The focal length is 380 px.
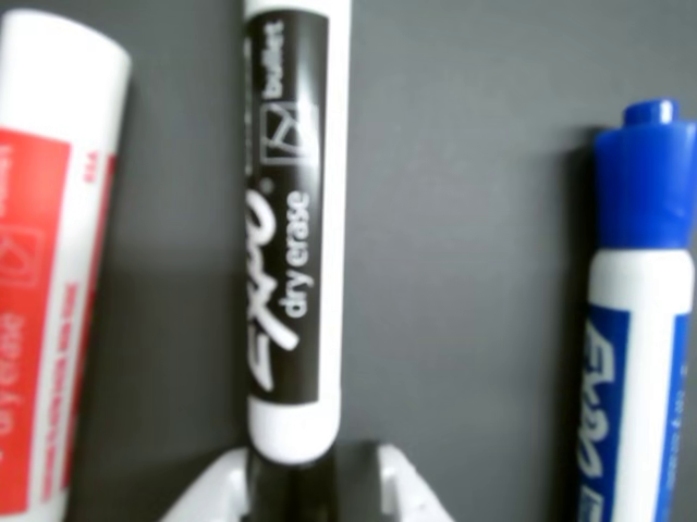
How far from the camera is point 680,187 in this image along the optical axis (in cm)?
6.7

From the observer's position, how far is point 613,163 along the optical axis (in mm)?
73

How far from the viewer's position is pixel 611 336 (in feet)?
0.24

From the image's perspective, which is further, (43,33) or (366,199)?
(366,199)

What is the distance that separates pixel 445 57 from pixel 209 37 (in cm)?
4.9

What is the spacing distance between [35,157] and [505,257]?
89 millimetres

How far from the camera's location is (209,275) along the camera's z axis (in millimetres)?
80

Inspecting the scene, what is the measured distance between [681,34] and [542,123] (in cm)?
4.2

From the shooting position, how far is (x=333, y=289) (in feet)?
0.23

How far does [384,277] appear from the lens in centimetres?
8.3

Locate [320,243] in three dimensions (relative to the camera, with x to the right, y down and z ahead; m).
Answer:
(-0.004, -0.004, 0.066)

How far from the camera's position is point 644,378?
0.07m

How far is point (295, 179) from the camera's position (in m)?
0.06

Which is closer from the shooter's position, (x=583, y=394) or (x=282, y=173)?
(x=282, y=173)

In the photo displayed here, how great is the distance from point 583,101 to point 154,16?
0.301 feet

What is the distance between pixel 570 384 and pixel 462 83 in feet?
0.24

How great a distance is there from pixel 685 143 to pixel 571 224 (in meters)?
0.03

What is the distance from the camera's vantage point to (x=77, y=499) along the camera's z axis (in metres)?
0.08

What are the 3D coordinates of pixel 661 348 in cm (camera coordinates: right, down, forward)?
(5.9, 1.5, 7.0)

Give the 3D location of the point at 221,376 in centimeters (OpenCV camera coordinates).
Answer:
(-2.7, 2.4, 8.2)
